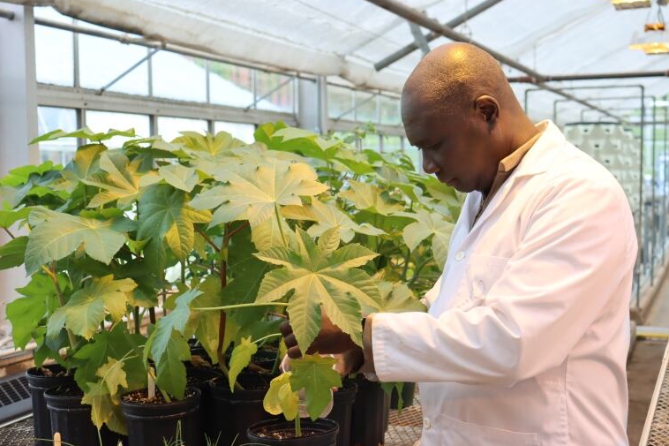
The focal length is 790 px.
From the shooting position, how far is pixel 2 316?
3.80 metres

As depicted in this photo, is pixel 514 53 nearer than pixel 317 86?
No

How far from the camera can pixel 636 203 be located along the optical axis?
25.7 feet

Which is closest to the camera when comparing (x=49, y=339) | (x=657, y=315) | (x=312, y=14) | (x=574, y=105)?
(x=49, y=339)

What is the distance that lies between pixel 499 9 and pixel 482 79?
21.2 feet

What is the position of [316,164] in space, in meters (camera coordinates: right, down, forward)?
(-0.05, -0.17, 2.35)

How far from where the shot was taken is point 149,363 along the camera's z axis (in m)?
1.86

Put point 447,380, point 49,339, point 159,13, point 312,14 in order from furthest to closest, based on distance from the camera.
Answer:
point 312,14 > point 159,13 > point 49,339 > point 447,380

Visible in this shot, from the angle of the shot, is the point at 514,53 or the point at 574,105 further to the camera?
the point at 574,105

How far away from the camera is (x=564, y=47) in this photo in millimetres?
10162

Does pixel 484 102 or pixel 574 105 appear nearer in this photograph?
pixel 484 102

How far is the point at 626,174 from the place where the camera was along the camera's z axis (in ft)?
24.7

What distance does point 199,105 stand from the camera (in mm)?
5586

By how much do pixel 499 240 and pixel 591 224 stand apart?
17 cm

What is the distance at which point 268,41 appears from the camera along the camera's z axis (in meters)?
5.10

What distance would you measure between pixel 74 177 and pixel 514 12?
653 centimetres

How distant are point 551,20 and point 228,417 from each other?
7828 millimetres

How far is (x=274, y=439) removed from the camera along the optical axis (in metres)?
1.49

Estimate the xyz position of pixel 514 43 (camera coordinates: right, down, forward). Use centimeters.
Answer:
(196, -194, 853)

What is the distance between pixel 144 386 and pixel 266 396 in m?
0.44

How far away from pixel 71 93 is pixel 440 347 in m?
3.73

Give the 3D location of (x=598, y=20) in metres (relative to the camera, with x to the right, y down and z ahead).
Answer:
(3.36, -2.57, 10.00)

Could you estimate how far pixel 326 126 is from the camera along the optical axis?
727 cm
